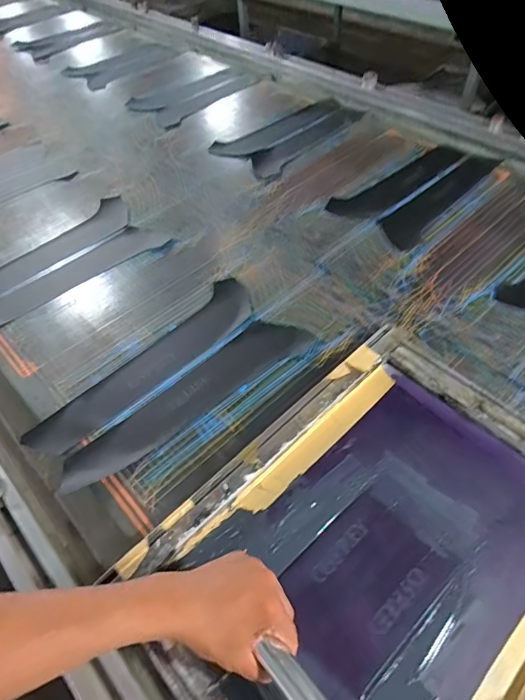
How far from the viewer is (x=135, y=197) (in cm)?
106.8

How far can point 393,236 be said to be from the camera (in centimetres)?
93.4

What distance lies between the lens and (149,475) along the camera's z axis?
638 millimetres

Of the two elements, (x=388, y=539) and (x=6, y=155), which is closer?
(x=388, y=539)

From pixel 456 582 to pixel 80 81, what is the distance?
5.709 ft

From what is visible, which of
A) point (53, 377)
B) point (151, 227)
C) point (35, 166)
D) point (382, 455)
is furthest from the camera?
point (35, 166)

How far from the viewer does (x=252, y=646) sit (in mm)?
394

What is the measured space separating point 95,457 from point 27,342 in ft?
0.962

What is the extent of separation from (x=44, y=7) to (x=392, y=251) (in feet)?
7.158

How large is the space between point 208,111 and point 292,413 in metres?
1.095

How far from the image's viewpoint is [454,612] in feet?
1.681

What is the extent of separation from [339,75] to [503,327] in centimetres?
105.4

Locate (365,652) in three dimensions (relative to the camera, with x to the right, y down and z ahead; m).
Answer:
(0.110, 0.324, 0.491)

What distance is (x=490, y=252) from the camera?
2.888 ft

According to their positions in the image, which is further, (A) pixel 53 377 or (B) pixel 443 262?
(B) pixel 443 262

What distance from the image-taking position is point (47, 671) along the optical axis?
33.6 cm

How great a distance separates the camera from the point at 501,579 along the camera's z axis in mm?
528

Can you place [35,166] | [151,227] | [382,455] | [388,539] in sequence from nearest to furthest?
[388,539] → [382,455] → [151,227] → [35,166]

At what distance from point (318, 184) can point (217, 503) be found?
0.777m

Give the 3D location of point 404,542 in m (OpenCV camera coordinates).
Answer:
(0.172, 0.232, 0.556)

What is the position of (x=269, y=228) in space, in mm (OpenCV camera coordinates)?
(15, -255, 970)

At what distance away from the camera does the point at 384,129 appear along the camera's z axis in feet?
3.955
